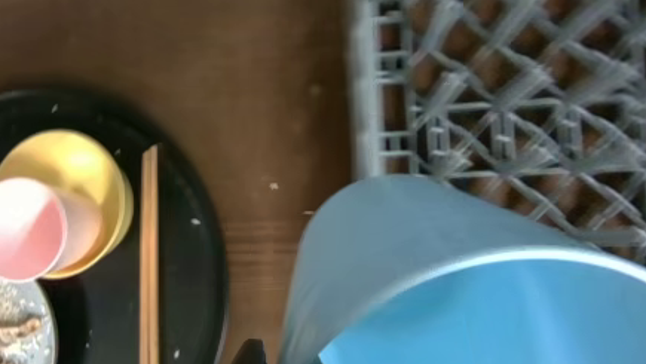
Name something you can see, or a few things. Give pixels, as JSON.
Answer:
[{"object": "light-blue cup", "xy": [510, 339]}]

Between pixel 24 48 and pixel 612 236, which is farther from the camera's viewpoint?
pixel 24 48

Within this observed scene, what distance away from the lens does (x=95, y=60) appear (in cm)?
43.5

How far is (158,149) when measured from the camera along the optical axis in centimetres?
41.1

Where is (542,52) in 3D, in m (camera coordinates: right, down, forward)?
(0.178, -0.106, 0.416)

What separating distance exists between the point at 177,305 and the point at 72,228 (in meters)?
0.12

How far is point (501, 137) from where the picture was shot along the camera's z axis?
0.40 metres

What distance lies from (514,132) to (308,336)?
0.36 metres

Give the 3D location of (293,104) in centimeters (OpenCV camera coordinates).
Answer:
(-2.7, -6.8, 42.6)

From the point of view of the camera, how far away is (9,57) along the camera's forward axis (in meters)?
0.44

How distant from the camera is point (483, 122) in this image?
40.4 cm

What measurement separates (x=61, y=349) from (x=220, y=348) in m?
0.15

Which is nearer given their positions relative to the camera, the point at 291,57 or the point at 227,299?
the point at 227,299

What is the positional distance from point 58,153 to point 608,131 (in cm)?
44.3

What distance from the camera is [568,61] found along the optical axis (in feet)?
1.35

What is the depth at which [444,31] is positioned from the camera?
0.42 metres

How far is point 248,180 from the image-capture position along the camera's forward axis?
41.8 centimetres
